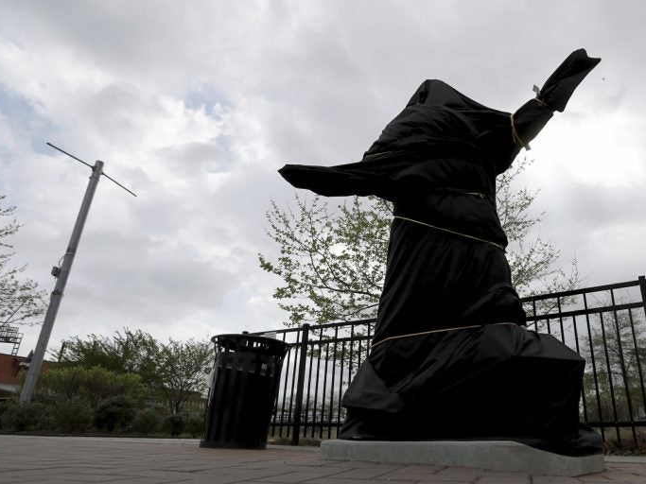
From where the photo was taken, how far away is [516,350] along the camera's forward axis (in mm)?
2467

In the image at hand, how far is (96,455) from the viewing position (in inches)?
119

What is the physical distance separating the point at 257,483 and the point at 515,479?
3.73ft

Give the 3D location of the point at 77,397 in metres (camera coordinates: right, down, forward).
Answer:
(-5.17, 3.28, 9.53)

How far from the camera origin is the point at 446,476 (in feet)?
6.57

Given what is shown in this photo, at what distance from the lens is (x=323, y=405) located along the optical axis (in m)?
5.83

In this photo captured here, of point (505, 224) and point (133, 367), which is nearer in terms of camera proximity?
point (505, 224)

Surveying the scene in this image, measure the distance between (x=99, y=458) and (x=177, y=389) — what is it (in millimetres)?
25491

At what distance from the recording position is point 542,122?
3.12 meters

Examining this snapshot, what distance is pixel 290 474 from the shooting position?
82.9 inches

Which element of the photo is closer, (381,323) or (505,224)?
(381,323)

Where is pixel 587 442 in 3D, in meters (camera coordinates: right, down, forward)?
(1.49, 1.13, 2.45)

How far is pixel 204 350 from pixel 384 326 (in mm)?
25482

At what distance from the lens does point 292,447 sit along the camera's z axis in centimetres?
520

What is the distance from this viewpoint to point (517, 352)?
2.46 metres

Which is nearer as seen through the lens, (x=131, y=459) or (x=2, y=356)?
(x=131, y=459)

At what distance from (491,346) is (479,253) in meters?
0.63

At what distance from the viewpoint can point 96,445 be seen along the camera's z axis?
4202 mm

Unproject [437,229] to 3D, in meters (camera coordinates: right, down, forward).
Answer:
(0.78, -0.09, 2.98)

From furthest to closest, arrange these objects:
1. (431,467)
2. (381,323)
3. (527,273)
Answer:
(527,273), (381,323), (431,467)

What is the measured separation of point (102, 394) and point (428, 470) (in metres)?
12.3

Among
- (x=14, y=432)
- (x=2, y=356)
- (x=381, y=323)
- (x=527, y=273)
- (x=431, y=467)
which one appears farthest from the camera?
(x=2, y=356)

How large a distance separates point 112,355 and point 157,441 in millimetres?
21052
